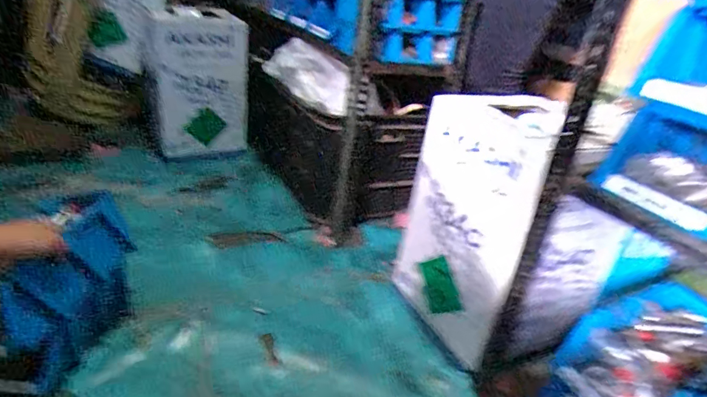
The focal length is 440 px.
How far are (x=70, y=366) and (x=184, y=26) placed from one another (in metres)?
0.900

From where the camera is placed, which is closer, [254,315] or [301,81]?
[254,315]

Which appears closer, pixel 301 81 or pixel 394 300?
pixel 394 300

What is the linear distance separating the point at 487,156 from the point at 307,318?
453mm

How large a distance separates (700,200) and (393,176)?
74.0 cm

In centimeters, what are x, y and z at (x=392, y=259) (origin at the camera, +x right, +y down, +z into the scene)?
(8.9, 14.1, 101.0)

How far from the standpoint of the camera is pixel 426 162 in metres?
0.804

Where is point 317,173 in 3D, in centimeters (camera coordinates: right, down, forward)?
(-9.4, -6.5, 115.6)

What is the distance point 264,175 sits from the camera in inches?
48.18

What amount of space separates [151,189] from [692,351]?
1248 millimetres

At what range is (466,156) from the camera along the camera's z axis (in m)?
0.706

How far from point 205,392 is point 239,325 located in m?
0.145

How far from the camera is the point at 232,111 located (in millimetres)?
1306

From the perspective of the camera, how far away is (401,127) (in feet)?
3.524

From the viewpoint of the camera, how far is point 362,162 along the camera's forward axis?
3.616 ft

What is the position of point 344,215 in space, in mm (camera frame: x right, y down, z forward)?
(-23, 44, 1146)

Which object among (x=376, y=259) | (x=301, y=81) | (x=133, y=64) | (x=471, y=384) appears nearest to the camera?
(x=471, y=384)

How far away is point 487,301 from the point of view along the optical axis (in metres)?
0.697

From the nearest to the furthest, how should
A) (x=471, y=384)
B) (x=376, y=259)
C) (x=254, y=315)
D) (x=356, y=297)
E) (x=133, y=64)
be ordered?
(x=471, y=384) < (x=254, y=315) < (x=356, y=297) < (x=376, y=259) < (x=133, y=64)

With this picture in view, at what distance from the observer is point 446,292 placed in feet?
2.577

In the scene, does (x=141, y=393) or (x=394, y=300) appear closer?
(x=141, y=393)

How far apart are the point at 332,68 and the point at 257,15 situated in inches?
19.20

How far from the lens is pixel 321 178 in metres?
1.151
